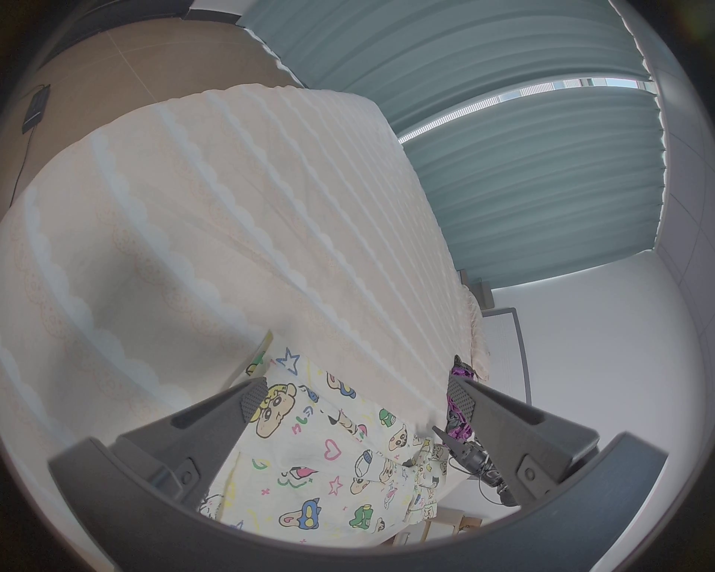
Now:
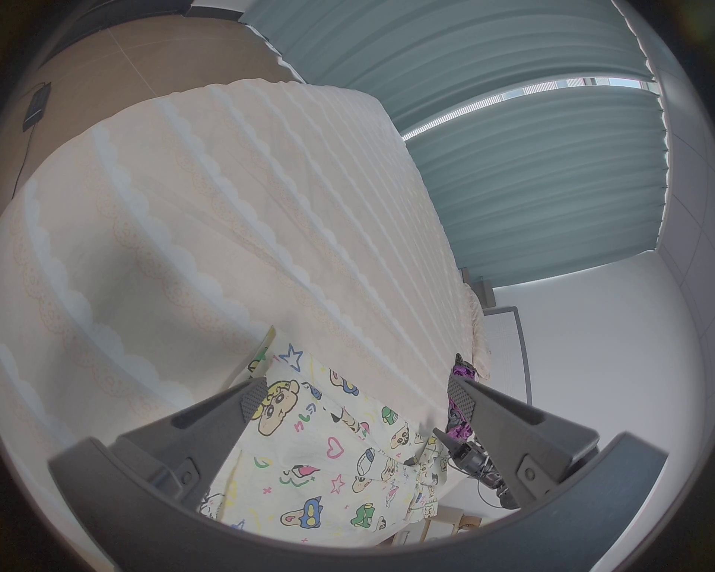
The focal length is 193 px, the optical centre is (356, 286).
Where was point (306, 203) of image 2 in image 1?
[303, 208]
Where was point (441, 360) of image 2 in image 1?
[439, 362]
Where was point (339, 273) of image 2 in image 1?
[336, 277]
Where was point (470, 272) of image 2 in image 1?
[469, 274]
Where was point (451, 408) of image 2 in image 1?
[450, 410]
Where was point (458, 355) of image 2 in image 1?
[457, 357]
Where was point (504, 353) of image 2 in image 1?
[503, 354]
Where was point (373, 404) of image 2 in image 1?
[370, 407]
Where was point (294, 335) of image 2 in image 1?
[291, 339]
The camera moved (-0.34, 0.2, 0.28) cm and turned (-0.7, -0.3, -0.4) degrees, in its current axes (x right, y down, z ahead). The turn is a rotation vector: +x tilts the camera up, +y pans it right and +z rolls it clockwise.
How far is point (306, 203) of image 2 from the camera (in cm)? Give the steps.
In image 1: (303, 208)
Lens distortion: small
With the camera's turn undone = (303, 208) rotated by (0.7, 0.3, 0.4) degrees = (304, 205)
Disparity in x = 304 - 306 = -2 px, too small to triangulate
Estimated depth ~ 23.2 cm
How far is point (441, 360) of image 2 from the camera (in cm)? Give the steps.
In image 1: (439, 362)
Lens distortion: too large to triangulate
Estimated depth ~ 57.7 cm
